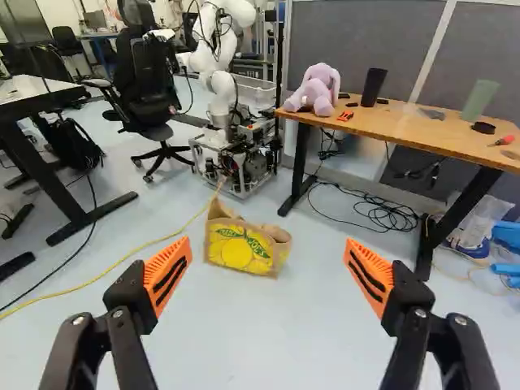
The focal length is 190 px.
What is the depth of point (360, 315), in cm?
90.5
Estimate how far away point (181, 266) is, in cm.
16.2
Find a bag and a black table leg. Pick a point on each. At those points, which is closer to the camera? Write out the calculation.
Bag: pixel (237, 244), depth: about 100.4 cm
Black table leg: pixel (296, 188), depth: about 140.8 cm
Compare the depths: 100.4 < 140.8
Answer: bag
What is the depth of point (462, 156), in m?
0.656
